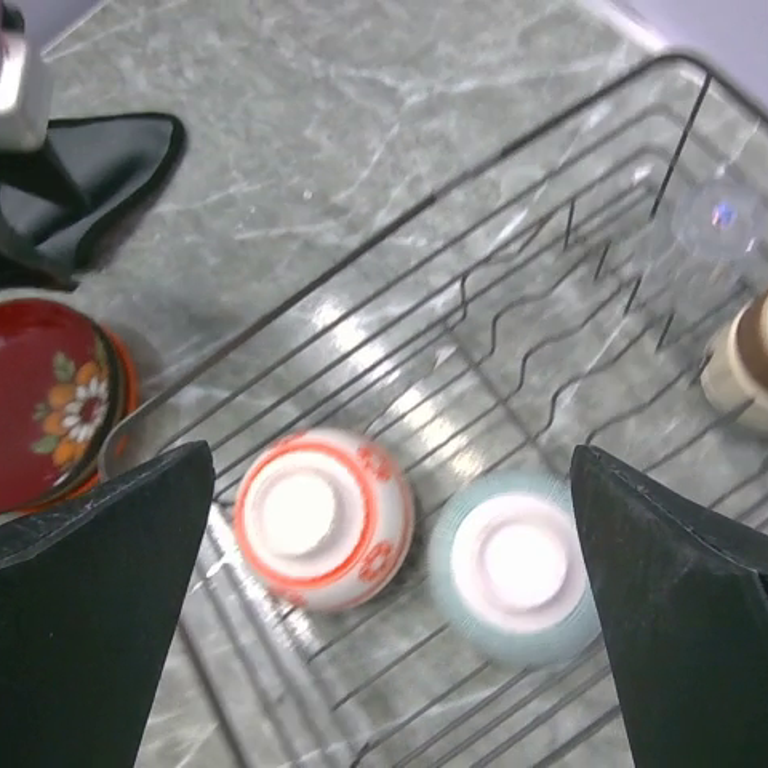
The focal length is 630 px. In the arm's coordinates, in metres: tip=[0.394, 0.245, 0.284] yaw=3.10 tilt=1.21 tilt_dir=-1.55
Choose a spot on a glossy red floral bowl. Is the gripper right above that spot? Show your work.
Glossy red floral bowl: pixel (16, 400)
Where the gripper would land: (463, 534)
Offset right in the image ~ -0.322 m
Offset up in the image ~ 0.098 m
Image right, in the arm's axes = (cos(yaw), sin(yaw)) = (cos(3.10), sin(3.10)) = (-0.999, 0.042)
Image up, in the arm's axes = (-sin(yaw), cos(yaw)) = (-0.042, -0.999)
Move = offset right * image right + offset up * image up = -0.322 * (-0.999, 0.042) + 0.098 * (-0.042, -0.999) = (0.318, -0.111) m
New position = tip + move = (0.394, 0.245) + (0.318, -0.111) = (0.712, 0.134) m
Length of the move = sqrt(0.318**2 + (-0.111)**2) = 0.337 m
Lined up (within 0.02 m)? 0.337 >= 0.02, so no
